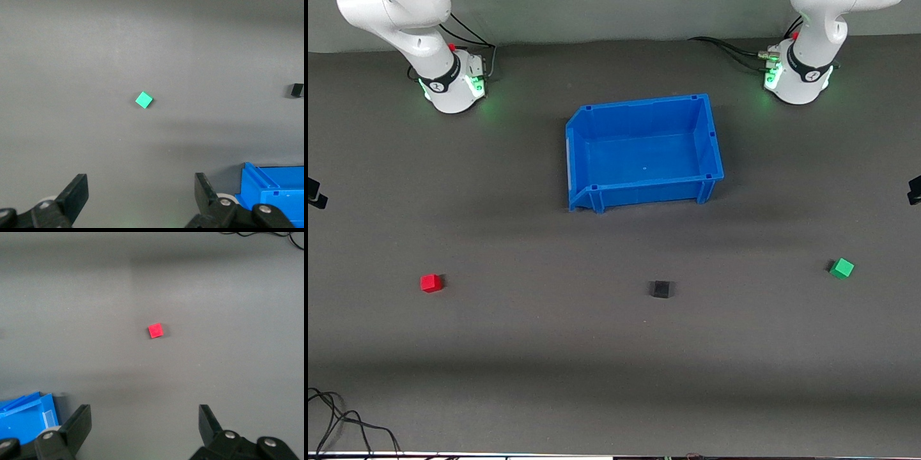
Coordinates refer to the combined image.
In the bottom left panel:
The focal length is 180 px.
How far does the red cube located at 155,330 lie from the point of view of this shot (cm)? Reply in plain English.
Seen from the camera, the red cube located at 155,330 lies at a depth of 58 cm.
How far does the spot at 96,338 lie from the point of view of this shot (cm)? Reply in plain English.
Seen from the camera, the spot at 96,338 lies at a depth of 60 cm.
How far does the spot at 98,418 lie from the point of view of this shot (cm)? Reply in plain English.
Seen from the camera, the spot at 98,418 lies at a depth of 64 cm.
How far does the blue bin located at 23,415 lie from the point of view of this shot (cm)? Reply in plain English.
Seen from the camera, the blue bin located at 23,415 lies at a depth of 58 cm.
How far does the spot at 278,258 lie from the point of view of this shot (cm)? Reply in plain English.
Seen from the camera, the spot at 278,258 lies at a depth of 53 cm.
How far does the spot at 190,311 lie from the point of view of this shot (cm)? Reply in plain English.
Seen from the camera, the spot at 190,311 lies at a depth of 57 cm.
